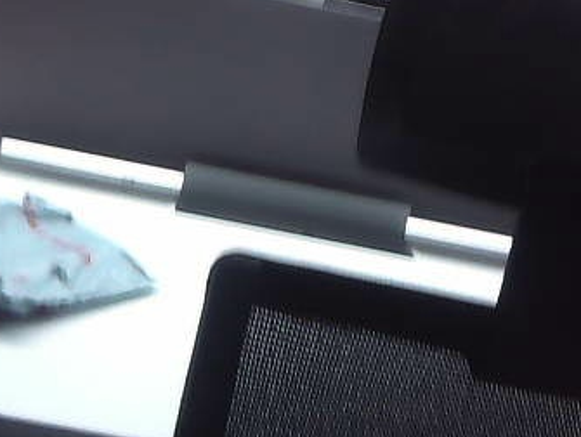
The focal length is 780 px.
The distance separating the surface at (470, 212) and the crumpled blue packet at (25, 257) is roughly 78.4 cm.
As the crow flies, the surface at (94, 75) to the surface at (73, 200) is 22.7 cm.
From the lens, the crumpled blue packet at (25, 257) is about 86.6 cm away.
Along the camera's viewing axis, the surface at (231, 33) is 123.4 cm out.
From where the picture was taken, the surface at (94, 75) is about 127.5 cm away.
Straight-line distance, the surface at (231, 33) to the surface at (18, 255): 54.4 cm.
